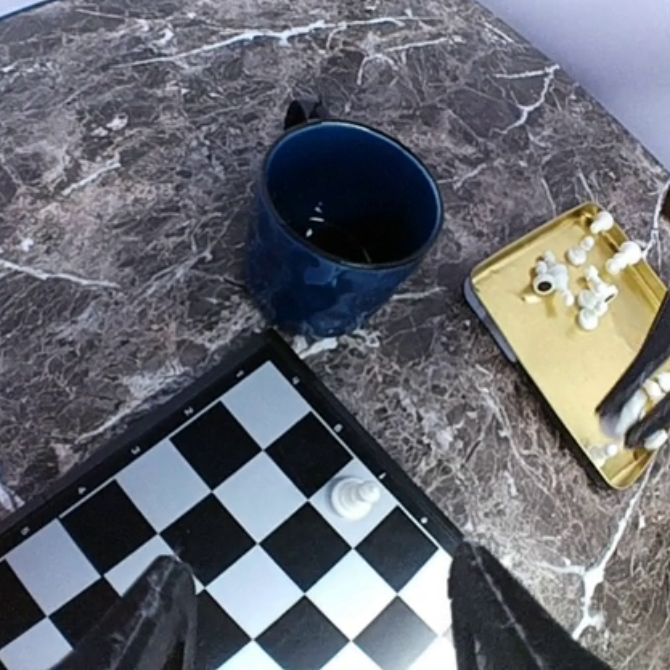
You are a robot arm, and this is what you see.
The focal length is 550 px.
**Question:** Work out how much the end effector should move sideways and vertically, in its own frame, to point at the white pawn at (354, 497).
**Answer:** right 1.7 cm; down 9.9 cm

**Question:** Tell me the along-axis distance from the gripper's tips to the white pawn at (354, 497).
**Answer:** 11.8 cm

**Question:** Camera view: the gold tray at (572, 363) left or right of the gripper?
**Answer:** right

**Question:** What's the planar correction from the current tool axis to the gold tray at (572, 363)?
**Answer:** right 17.0 cm; down 9.7 cm

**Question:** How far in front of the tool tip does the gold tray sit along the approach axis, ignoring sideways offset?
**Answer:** 22.5 cm

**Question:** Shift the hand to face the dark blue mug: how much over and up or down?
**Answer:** right 1.7 cm; up 0.2 cm

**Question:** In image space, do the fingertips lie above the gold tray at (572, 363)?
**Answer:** no

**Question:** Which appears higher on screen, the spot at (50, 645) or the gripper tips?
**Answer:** the gripper tips

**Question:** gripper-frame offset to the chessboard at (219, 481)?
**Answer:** left 4.5 cm; down 9.1 cm; forward 12.0 cm

